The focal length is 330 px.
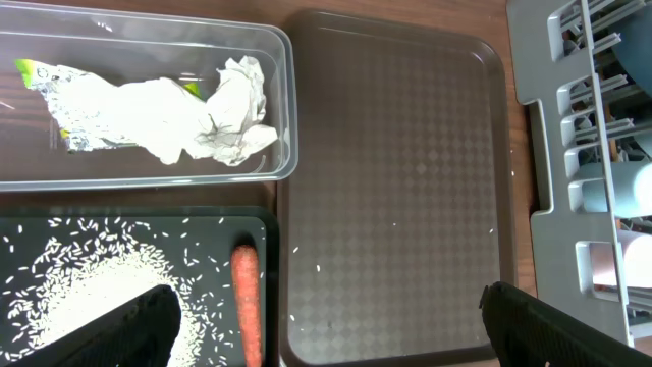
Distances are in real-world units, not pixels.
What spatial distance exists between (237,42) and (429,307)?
35.6 cm

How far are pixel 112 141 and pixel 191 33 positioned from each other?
12.7cm

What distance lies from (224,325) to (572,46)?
0.514 meters

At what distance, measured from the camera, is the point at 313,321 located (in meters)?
0.358

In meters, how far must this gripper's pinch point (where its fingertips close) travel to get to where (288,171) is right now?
0.189

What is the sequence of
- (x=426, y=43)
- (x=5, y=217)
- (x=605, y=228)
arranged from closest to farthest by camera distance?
(x=5, y=217) → (x=605, y=228) → (x=426, y=43)

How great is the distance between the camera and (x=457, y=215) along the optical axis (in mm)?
420

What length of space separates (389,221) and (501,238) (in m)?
0.161

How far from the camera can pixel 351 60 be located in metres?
0.405

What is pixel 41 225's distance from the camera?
11.82 inches

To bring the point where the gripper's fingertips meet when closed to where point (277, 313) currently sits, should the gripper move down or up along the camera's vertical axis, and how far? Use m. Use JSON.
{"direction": "down", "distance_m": 0.102}

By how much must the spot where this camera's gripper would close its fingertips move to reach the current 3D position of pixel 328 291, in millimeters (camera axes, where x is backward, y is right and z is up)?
(-270, 2, -84)

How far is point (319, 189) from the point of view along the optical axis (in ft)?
1.231

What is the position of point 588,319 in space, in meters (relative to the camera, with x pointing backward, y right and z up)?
(-0.382, 0.304, -0.158)

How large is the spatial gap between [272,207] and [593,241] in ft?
1.198

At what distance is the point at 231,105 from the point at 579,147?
40.2 cm

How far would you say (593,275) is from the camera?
1.264 ft

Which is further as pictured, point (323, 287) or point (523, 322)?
point (323, 287)

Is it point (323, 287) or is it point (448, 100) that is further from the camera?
point (448, 100)

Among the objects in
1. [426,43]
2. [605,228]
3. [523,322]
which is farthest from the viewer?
[426,43]

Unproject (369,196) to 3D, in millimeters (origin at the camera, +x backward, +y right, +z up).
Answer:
(-391, 49, -14)

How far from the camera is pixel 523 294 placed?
0.080m

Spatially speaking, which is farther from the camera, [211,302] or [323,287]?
[323,287]

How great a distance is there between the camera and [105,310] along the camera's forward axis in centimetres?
30.6

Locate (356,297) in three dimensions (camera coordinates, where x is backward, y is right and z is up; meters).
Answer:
(-0.373, 0.032, -0.128)

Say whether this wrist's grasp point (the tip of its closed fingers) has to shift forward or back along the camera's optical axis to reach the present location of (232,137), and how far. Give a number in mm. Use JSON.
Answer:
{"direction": "forward", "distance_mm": 228}

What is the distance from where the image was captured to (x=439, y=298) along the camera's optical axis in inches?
15.78
